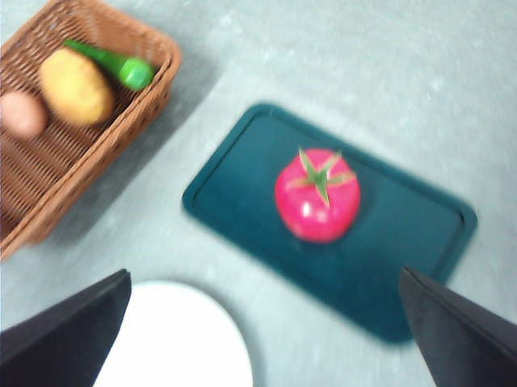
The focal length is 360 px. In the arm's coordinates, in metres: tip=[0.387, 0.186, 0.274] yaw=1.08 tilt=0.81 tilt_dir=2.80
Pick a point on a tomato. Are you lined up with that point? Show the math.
Tomato: at (317, 189)
Where the gripper would land if lowered straight down: (300, 329)
Error right in the image ≈ 0.020 m
Error up in the image ≈ 0.108 m
Image right, in the arm's axes = (cos(yaw), sin(yaw)) = (cos(1.08), sin(1.08)) = (0.471, 0.882)
Image up, in the arm's axes = (-sin(yaw), cos(yaw)) = (-0.882, 0.471)
Move = error right × image right + error up × image up = 0.020 × (0.471, 0.882) + 0.108 × (-0.882, 0.471) = (-0.086, 0.069) m
Target = tip + move = (0.387, 0.186) + (-0.086, 0.069) = (0.301, 0.255) m
Length of the move = √((-0.086)² + 0.069²) = 0.110 m
Lined up (within 0.02 m)? 0.110 ≥ 0.02, so no
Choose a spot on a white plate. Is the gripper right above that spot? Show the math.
White plate: at (178, 339)
Where the gripper would land if lowered straight down: (300, 329)
Error right in the image ≈ -0.113 m
Error up in the image ≈ -0.008 m
Image right, in the arm's axes = (cos(yaw), sin(yaw)) = (cos(1.08), sin(1.08)) = (0.471, 0.882)
Image up, in the arm's axes = (-sin(yaw), cos(yaw)) = (-0.882, 0.471)
Move = error right × image right + error up × image up = -0.113 × (0.471, 0.882) + (-0.008) × (-0.882, 0.471) = (-0.046, -0.103) m
Target = tip + move = (0.387, 0.186) + (-0.046, -0.103) = (0.341, 0.083) m
Length of the move = √((-0.046)² + (-0.103)²) = 0.113 m
Lined up (within 0.02 m)? 0.113 ≥ 0.02, so no
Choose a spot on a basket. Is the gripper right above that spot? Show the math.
Basket: at (47, 171)
Where the gripper would land if lowered straight down: (300, 329)
Error right in the image ≈ -0.279 m
Error up in the image ≈ 0.166 m
Image right, in the arm's axes = (cos(yaw), sin(yaw)) = (cos(1.08), sin(1.08)) = (0.471, 0.882)
Image up, in the arm's axes = (-sin(yaw), cos(yaw)) = (-0.882, 0.471)
Move = error right × image right + error up × image up = -0.279 × (0.471, 0.882) + 0.166 × (-0.882, 0.471) = (-0.278, -0.168) m
Target = tip + move = (0.387, 0.186) + (-0.278, -0.168) = (0.109, 0.018) m
Length of the move = √((-0.278)² + (-0.168)²) = 0.325 m
Lined up (within 0.02 m)? 0.325 ≥ 0.02, so no
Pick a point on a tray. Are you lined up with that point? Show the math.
Tray: at (409, 223)
Where the gripper would land if lowered straight down: (300, 329)
Error right in the image ≈ 0.110 m
Error up in the image ≈ 0.098 m
Image right, in the arm's axes = (cos(yaw), sin(yaw)) = (cos(1.08), sin(1.08)) = (0.471, 0.882)
Image up, in the arm's axes = (-sin(yaw), cos(yaw)) = (-0.882, 0.471)
Move = error right × image right + error up × image up = 0.110 × (0.471, 0.882) + 0.098 × (-0.882, 0.471) = (-0.035, 0.143) m
Target = tip + move = (0.387, 0.186) + (-0.035, 0.143) = (0.352, 0.329) m
Length of the move = √((-0.035)² + 0.143²) = 0.147 m
Lined up (within 0.02 m)? 0.147 ≥ 0.02, so no
